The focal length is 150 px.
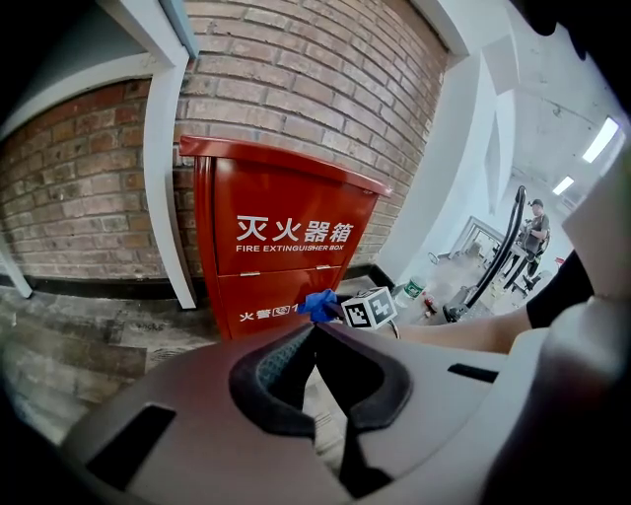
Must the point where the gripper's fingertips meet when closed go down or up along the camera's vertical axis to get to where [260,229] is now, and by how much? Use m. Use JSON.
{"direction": "up", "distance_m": 0.088}

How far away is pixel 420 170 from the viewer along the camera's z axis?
619 mm

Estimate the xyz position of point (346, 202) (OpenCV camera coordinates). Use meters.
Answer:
(0.058, -0.090, 0.264)

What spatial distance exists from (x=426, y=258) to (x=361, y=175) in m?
0.82

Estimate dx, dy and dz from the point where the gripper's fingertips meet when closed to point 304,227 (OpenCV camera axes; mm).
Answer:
(-27, -96, 148)

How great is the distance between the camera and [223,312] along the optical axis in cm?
29.4

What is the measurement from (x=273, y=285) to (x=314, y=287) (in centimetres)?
11.3

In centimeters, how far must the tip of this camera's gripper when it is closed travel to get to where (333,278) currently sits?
29.0

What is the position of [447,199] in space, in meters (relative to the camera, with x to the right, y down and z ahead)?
(0.614, -0.241, 0.539)

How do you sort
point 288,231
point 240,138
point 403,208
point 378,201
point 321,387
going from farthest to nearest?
point 403,208, point 378,201, point 321,387, point 240,138, point 288,231

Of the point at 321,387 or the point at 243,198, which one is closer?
the point at 243,198

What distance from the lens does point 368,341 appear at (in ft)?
0.24

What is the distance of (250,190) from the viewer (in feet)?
0.61

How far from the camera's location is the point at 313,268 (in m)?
0.34

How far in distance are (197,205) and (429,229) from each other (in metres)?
0.85

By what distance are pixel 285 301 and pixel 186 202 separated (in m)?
0.38

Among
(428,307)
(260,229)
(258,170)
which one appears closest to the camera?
(258,170)

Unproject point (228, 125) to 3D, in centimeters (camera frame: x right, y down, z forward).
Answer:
(-20.9, -30.3, 26.4)

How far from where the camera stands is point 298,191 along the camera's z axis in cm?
21.5

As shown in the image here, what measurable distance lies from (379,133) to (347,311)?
59.8 cm

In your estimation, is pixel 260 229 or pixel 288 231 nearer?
pixel 260 229

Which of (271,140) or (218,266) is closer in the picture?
(218,266)

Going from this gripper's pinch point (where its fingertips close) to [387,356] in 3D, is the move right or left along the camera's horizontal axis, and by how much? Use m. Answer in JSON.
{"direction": "right", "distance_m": 0.026}

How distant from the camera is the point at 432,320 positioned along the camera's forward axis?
2.408ft

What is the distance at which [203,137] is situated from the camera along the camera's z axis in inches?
4.69

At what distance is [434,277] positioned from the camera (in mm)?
1139

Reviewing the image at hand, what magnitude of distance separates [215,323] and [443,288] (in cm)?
158.9
